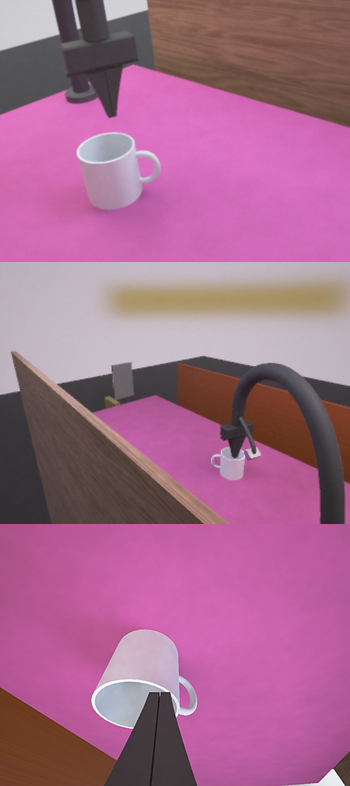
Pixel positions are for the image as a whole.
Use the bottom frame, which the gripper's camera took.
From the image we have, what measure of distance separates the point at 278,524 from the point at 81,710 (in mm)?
415

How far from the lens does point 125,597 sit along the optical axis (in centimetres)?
17.6

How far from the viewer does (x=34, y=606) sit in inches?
7.19

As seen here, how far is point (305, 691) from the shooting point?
0.285m

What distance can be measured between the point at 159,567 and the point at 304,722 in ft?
1.459

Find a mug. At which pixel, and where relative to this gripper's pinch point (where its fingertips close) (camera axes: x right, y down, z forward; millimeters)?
(142,666), offset (-21, -20, 38)

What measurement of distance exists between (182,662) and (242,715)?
0.680 ft

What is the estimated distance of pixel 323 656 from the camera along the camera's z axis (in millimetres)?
232

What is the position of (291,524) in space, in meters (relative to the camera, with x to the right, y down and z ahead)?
(0.104, -0.117, 0.137)

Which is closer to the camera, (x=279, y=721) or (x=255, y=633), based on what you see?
(x=255, y=633)

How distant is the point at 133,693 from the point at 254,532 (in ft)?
0.754

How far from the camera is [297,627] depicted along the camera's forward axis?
201 millimetres

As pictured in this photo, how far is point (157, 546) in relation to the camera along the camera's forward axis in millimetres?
147

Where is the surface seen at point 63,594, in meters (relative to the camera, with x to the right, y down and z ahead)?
(-0.126, -0.069, 0.174)

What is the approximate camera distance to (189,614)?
0.189 metres

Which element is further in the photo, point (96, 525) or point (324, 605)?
point (324, 605)

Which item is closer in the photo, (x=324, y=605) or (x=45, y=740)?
(x=324, y=605)

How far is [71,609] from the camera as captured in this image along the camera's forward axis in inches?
7.28
